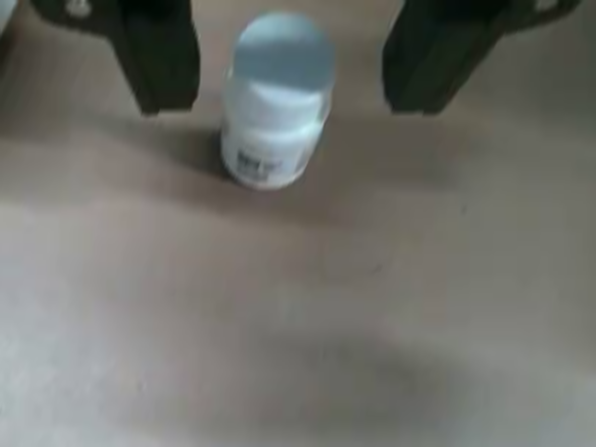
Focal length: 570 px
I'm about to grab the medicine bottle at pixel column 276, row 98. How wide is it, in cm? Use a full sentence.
The true width of the medicine bottle at pixel column 276, row 98 is 3.0 cm.

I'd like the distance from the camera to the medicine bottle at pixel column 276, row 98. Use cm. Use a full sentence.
Measured from the camera, the medicine bottle at pixel column 276, row 98 is 15.3 cm away.

